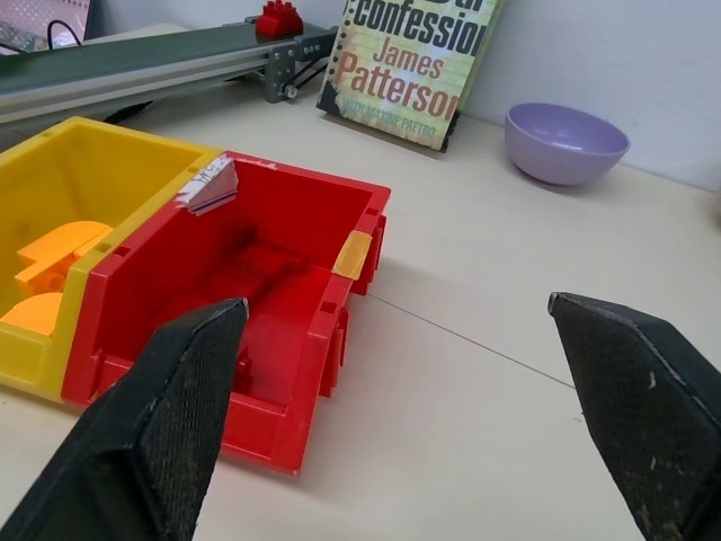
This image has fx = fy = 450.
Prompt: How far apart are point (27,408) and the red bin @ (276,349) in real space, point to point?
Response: Roughly 5 in in a straight line.

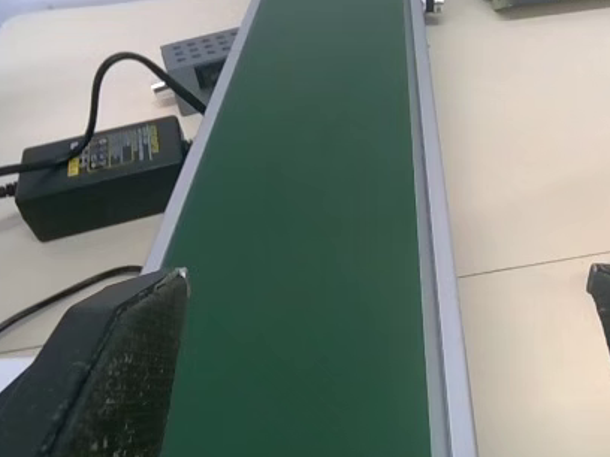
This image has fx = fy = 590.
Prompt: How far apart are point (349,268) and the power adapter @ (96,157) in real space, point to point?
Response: Roughly 8 in in a straight line.

